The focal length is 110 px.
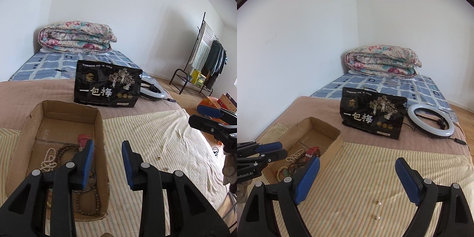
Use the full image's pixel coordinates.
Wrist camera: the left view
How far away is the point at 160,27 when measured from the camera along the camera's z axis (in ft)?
4.331

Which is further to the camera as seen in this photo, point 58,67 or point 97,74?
point 58,67

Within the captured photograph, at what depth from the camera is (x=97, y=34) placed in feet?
2.649

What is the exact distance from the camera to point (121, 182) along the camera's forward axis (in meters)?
0.234

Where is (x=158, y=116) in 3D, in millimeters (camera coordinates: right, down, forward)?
(169, -8, 464)

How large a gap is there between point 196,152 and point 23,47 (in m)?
1.169

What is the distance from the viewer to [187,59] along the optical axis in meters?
1.898

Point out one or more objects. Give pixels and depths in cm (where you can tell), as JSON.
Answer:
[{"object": "red-strapped watch", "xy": [82, 139], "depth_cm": 22.0}, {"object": "pearl strand", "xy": [49, 160]}, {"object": "open cardboard box", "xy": [62, 116], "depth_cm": 29.3}]

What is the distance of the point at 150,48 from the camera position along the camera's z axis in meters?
1.578

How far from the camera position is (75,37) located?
30.78 inches

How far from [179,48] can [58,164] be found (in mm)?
2452

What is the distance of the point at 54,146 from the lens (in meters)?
0.237

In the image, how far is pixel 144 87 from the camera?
2.063 feet

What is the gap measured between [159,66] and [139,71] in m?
1.841

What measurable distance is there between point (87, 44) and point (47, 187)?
1126 mm

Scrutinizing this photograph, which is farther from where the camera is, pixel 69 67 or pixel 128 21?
pixel 128 21

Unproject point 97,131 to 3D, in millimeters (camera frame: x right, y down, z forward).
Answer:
(-52, 32, 281)

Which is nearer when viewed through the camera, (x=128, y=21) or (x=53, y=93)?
(x=53, y=93)
